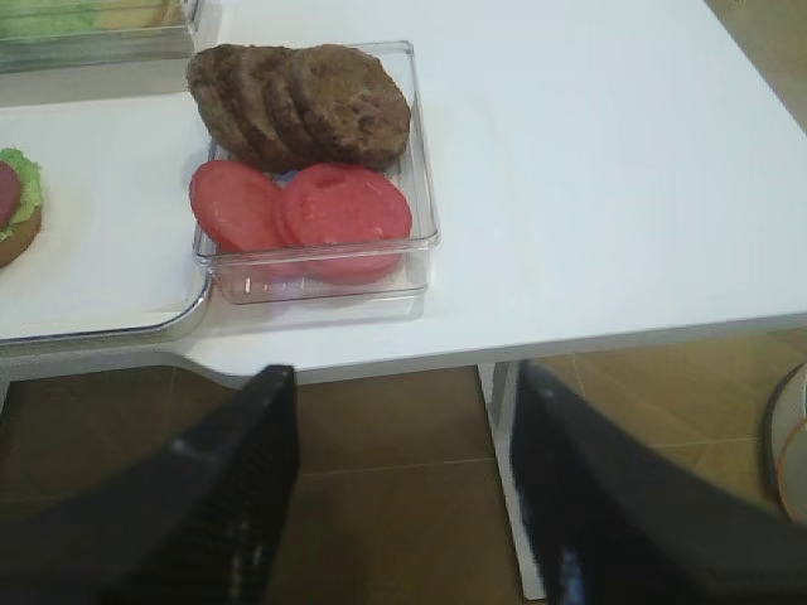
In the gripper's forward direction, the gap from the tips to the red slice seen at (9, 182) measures 28.5 cm.
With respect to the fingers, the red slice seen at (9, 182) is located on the left.
